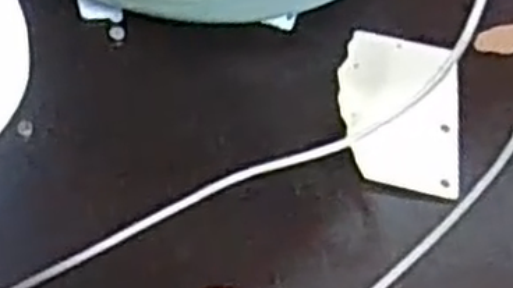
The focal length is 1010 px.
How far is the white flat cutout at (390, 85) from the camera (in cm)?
47.3
